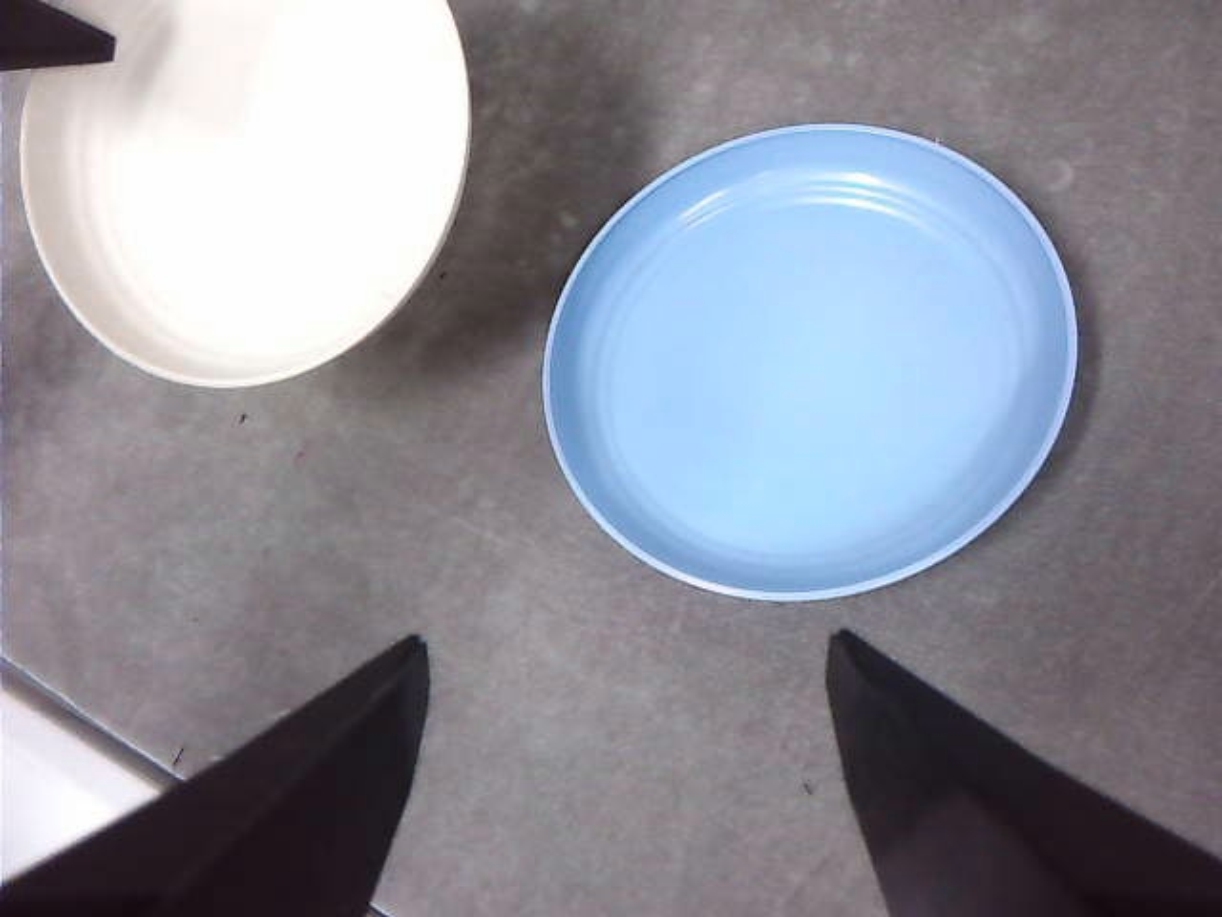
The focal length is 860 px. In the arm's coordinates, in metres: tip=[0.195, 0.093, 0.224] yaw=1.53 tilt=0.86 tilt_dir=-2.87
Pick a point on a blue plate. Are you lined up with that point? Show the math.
Blue plate: at (812, 365)
Spot straight below the gripper: (821, 778)
Offset right in the picture ≈ 0.012 m
Offset up in the picture ≈ 0.155 m
Picture right, in the arm's axes = (cos(yaw), sin(yaw)) = (cos(1.53), sin(1.53)) = (0.041, 0.999)
Picture up, in the arm's axes = (-sin(yaw), cos(yaw)) = (-0.999, 0.041)
Move = offset right * picture right + offset up * picture up = 0.012 * (0.041, 0.999) + 0.155 * (-0.999, 0.041) = (-0.154, 0.018) m
Target = tip + move = (0.195, 0.093) + (-0.154, 0.018) = (0.041, 0.111) m
Distance to move = sqrt((-0.154)^2 + 0.018^2) = 0.155 m
Lined up (within 0.02 m)? 0.155 >= 0.02, so no
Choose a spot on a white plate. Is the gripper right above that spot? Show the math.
White plate: at (239, 182)
Spot straight below the gripper: (821, 778)
Offset right in the picture ≈ -0.210 m
Offset up in the picture ≈ 0.231 m
Picture right, in the arm's axes = (cos(yaw), sin(yaw)) = (cos(1.53), sin(1.53)) = (0.041, 0.999)
Picture up, in the arm's axes = (-sin(yaw), cos(yaw)) = (-0.999, 0.041)
Move = offset right * picture right + offset up * picture up = -0.210 * (0.041, 0.999) + 0.231 * (-0.999, 0.041) = (-0.239, -0.200) m
Target = tip + move = (0.195, 0.093) + (-0.239, -0.200) = (-0.044, -0.107) m
Distance to move = sqrt((-0.239)^2 + (-0.200)^2) = 0.312 m
Lined up (within 0.02 m)? 0.312 >= 0.02, so no
